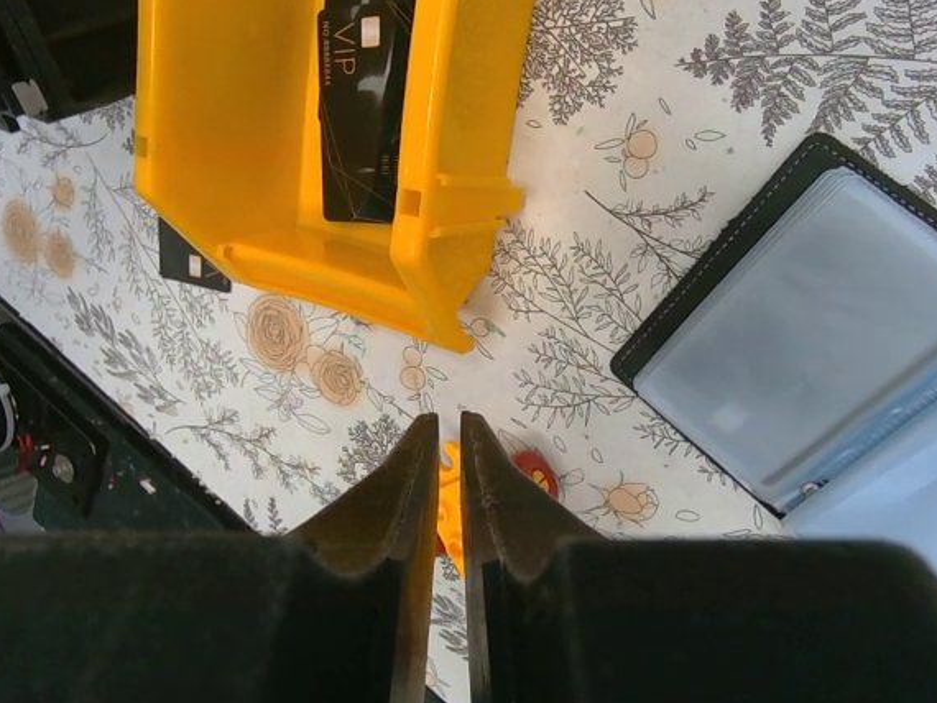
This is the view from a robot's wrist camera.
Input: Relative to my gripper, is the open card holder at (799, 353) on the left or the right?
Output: Hmm, right.
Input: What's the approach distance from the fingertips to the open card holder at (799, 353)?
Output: 0.048 meters more.
